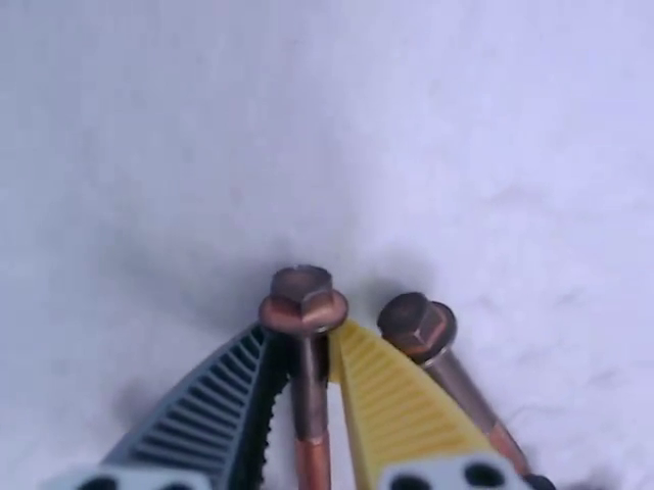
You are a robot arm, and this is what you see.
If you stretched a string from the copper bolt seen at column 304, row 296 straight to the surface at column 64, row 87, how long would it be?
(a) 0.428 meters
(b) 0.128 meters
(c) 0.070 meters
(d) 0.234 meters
(c)

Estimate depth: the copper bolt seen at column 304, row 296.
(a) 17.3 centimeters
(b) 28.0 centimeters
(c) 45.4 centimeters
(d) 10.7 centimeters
(d)

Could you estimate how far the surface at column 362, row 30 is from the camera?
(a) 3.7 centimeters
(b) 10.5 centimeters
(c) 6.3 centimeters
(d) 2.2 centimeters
(b)

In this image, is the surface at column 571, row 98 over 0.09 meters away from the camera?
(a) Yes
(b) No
(a)

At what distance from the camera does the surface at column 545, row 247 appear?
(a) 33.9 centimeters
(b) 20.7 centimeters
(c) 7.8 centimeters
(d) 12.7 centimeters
(d)

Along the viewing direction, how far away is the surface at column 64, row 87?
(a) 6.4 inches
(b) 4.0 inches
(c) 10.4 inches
(b)

